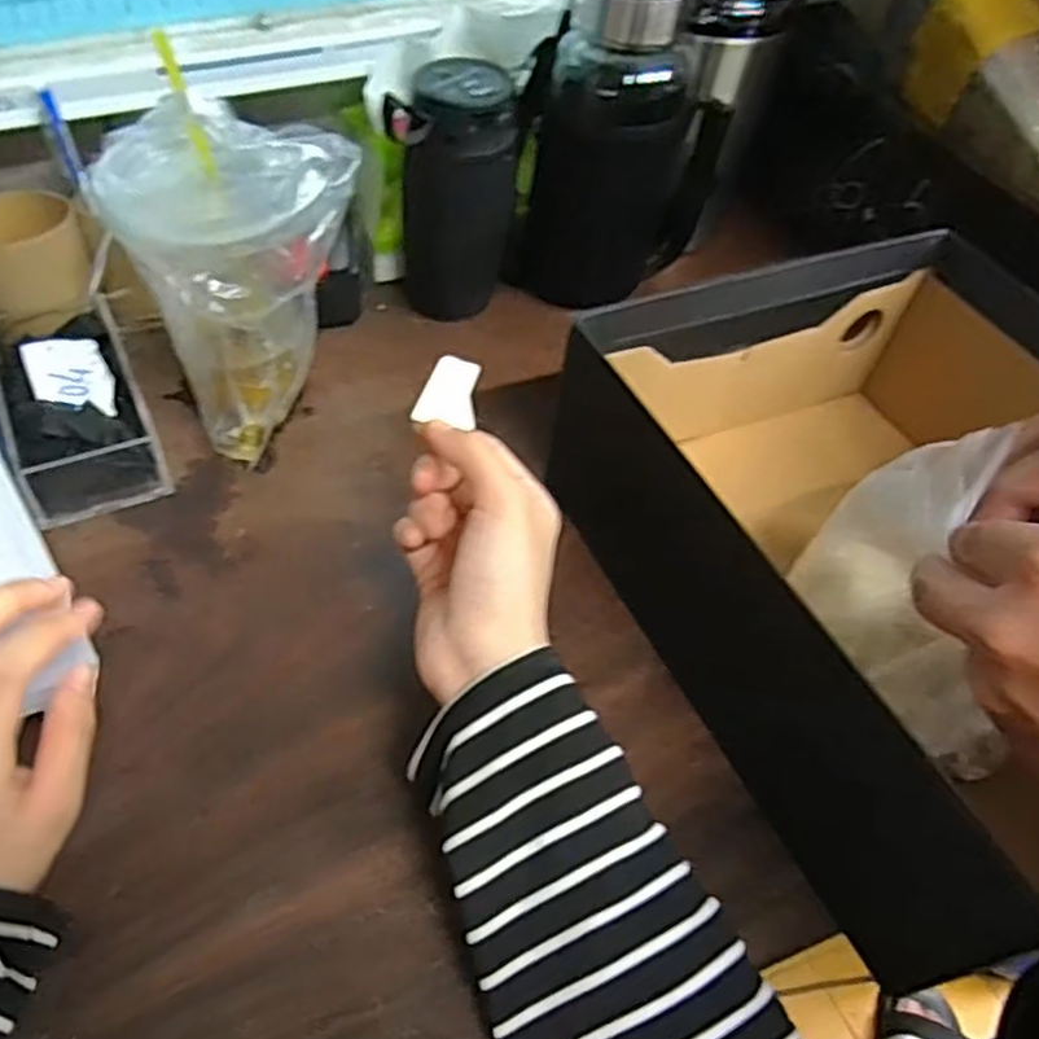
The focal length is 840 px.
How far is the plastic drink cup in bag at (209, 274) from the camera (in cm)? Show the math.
Edges: (354, 143), (209, 440)
Real size ≈ 18.9 cm
Size in the image = √((354 − 209)² + (440 − 143)²) = 331 px
Depth = focal length × real size / size in the image = 840 × 18.9 / 331 = 48.0 cm
